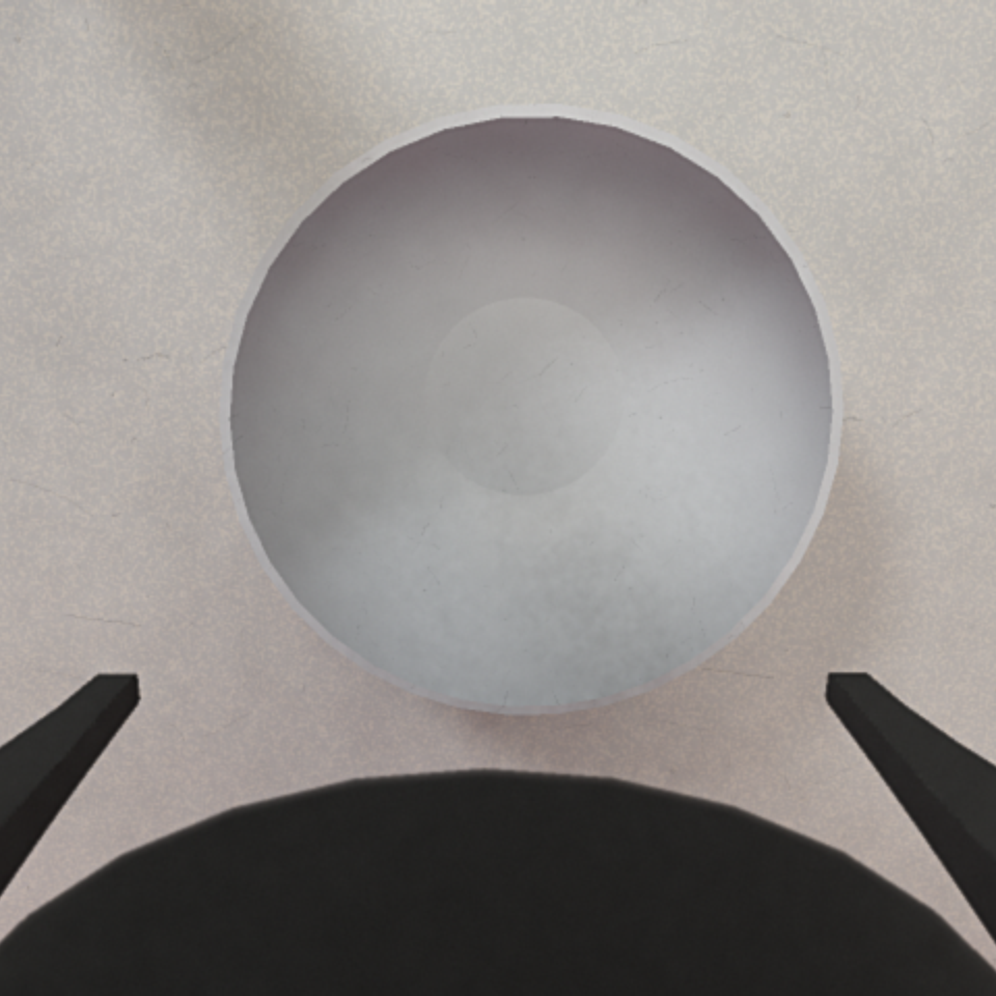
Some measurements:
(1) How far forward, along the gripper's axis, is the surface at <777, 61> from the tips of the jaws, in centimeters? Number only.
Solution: 18.6
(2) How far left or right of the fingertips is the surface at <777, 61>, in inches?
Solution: right 3.7
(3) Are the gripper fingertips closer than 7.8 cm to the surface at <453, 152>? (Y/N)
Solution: N
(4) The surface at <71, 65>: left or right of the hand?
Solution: left
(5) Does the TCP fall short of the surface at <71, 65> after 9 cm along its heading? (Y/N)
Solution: Y
